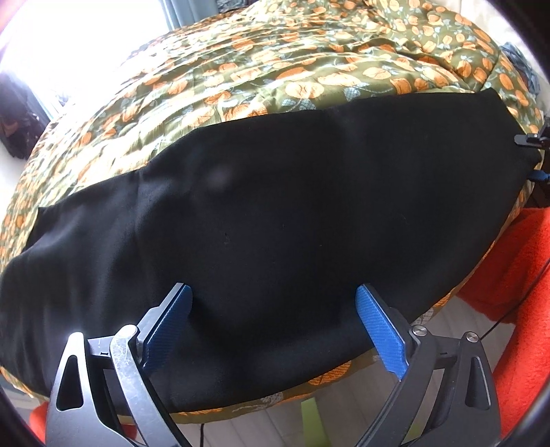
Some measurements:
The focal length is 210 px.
point <399, 160> depth estimate	5.0 in
d(point <224, 104>, point <258, 100>)	1.5 in
viewer distance to point <258, 100>	7.5 in
point <158, 219> depth (from camera)	5.1 in
point <399, 160> to point <158, 219> dist	6.8 in
depth separation point <335, 346> to point <224, 104>	4.3 in
measured depth of point <269, 245>	4.3 in
